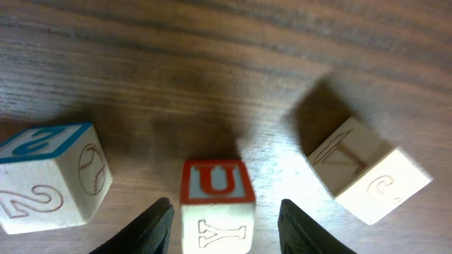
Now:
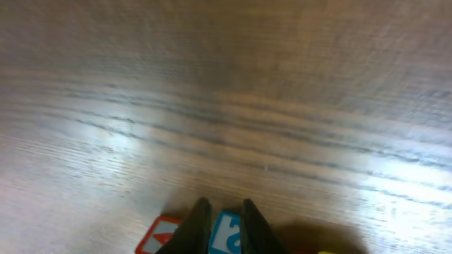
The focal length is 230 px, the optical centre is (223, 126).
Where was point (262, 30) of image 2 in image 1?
out of view
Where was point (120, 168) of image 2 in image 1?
out of view
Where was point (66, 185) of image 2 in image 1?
out of view
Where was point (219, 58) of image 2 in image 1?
out of view
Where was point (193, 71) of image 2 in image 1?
out of view
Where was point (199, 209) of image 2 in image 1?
on the gripper
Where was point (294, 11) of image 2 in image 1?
out of view
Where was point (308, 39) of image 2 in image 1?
out of view
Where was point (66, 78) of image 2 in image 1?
out of view
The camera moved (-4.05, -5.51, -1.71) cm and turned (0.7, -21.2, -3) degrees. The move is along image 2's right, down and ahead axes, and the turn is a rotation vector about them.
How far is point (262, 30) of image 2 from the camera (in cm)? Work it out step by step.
Match in image 1: out of view, so can't triangulate
Depth by eye ≈ 9.2 cm
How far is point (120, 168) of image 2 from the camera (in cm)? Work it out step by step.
Match in image 1: out of view, so can't triangulate
Depth by eye ≈ 14.6 cm
